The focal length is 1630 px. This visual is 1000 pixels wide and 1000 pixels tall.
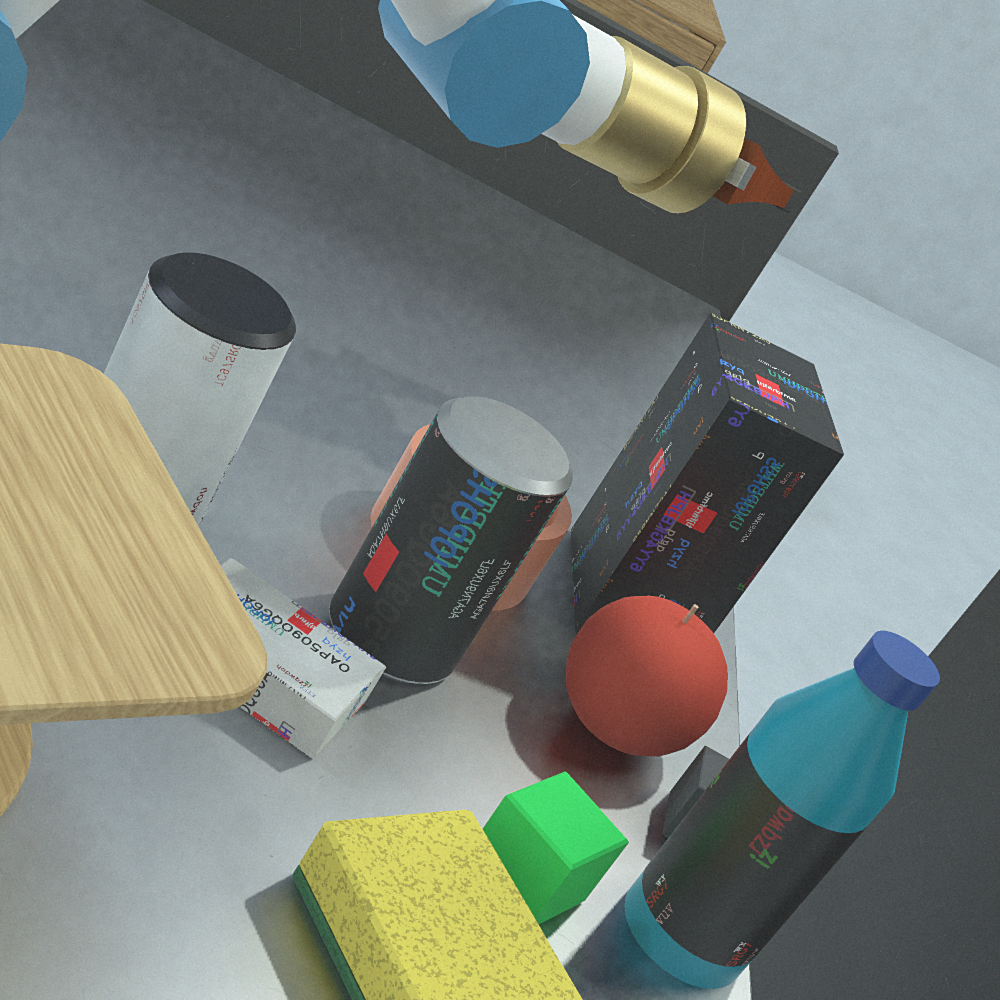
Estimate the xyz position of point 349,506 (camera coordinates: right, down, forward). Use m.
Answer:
(-0.077, 0.003, 0.838)

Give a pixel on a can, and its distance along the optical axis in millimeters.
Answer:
(200, 364), 668 millimeters

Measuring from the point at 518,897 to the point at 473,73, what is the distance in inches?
15.33

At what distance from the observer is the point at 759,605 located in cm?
251.6

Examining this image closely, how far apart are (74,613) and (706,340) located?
1.400 feet

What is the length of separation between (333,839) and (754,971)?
3.412 ft

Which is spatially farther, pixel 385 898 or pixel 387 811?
pixel 387 811

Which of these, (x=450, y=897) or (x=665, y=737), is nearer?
(x=450, y=897)

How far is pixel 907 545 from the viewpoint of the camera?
297.8 centimetres

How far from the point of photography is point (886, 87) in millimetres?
3805

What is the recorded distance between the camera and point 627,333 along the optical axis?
1207 mm

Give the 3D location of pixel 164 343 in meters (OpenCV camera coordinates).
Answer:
(-0.137, -0.064, 0.667)

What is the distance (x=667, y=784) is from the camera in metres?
0.779

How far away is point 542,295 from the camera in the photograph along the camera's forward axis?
118.6 cm

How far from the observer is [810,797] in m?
0.623

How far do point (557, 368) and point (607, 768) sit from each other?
395 mm

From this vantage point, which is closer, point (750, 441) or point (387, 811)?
point (387, 811)

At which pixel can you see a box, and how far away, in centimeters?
(707,478), 79.8 centimeters

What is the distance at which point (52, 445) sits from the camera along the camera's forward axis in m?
0.575
